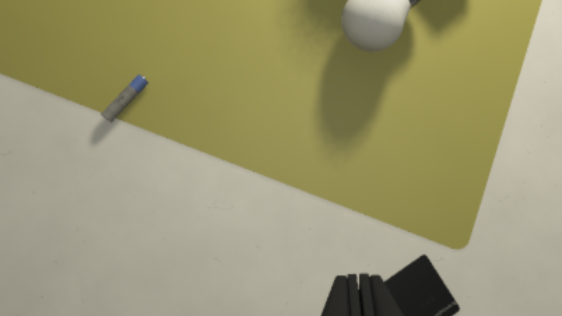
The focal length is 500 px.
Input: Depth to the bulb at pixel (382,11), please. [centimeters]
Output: 38 cm
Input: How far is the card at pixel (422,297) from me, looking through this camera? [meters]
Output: 0.41 m
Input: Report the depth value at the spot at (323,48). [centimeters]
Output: 43 cm
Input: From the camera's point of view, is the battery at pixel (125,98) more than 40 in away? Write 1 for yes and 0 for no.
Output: 0
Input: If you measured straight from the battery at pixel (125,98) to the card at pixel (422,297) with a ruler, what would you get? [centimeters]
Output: 29 cm
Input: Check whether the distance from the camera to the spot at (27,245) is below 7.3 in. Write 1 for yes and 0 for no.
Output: 0
